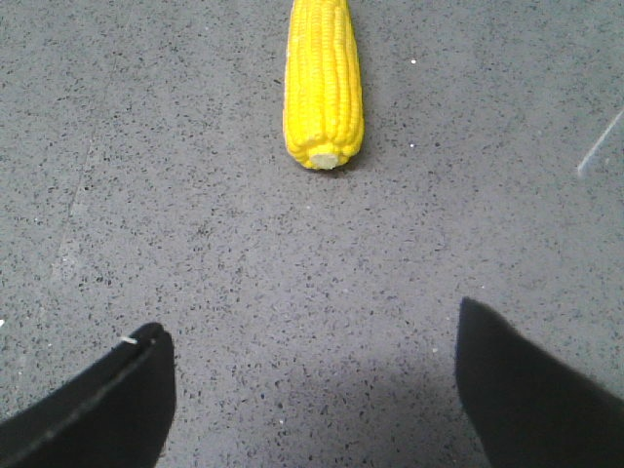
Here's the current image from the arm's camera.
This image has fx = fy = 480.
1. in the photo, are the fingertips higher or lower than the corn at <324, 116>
Lower.
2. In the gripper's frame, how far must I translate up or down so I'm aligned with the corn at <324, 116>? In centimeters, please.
2.9 centimeters up.
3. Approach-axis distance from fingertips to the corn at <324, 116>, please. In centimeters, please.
Approx. 19.9 centimeters.
